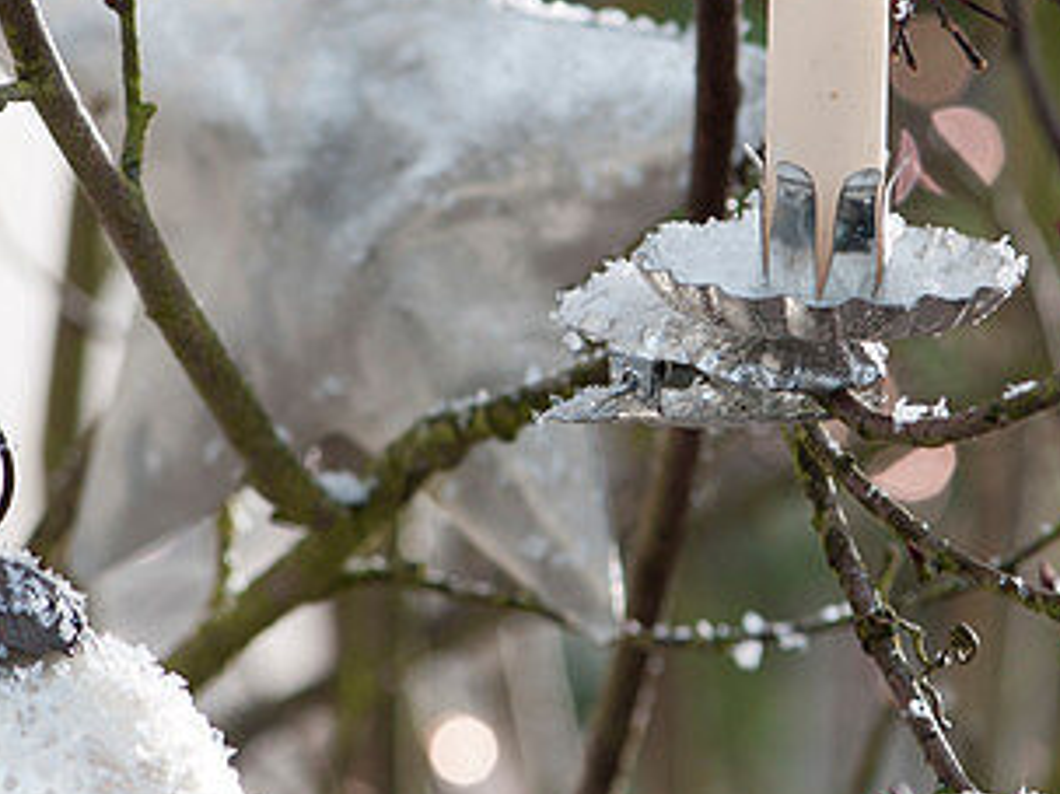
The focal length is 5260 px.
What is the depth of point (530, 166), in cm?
65.1
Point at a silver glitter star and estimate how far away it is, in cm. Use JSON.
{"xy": [379, 180], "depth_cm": 65.6}
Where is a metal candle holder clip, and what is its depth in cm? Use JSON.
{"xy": [778, 309], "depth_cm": 50.4}
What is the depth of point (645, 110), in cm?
64.7
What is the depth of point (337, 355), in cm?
66.9
